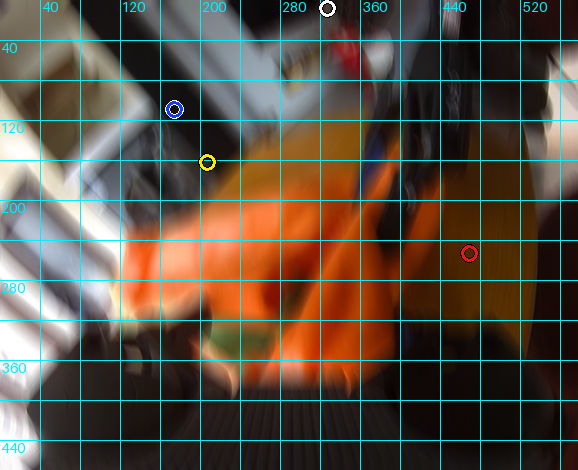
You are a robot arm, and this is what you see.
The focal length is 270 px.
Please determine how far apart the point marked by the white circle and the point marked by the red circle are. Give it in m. 4.14 meters
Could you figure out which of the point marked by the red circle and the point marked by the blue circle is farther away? the point marked by the blue circle
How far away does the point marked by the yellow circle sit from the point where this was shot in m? 1.58 meters
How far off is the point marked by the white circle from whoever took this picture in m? 2.71 meters
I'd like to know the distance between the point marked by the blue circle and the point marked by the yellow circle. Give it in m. 0.41 meters
